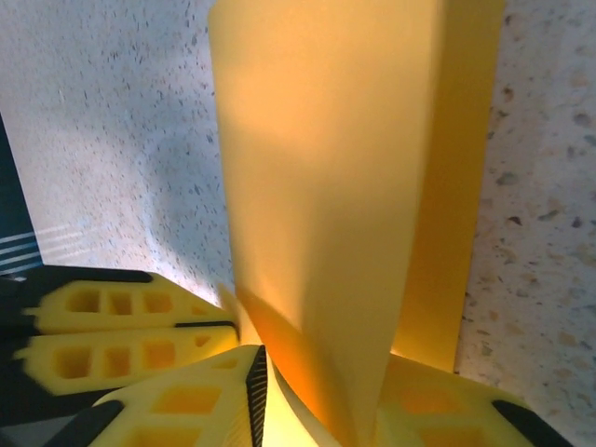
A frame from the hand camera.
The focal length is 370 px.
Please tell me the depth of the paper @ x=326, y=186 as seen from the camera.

9.6 centimeters

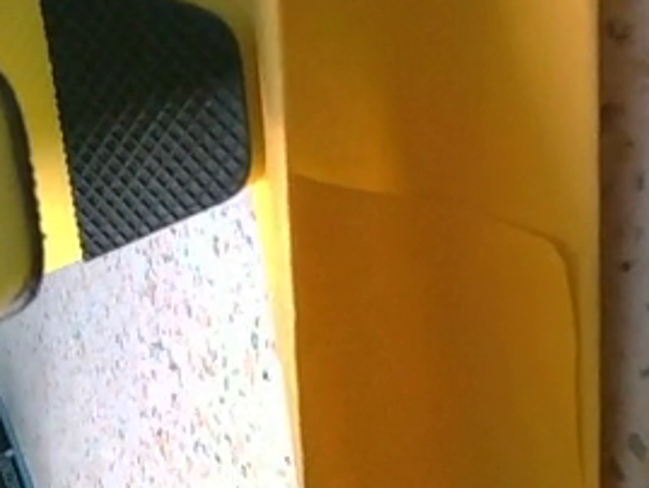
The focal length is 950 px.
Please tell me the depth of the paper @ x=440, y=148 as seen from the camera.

9.0 centimeters

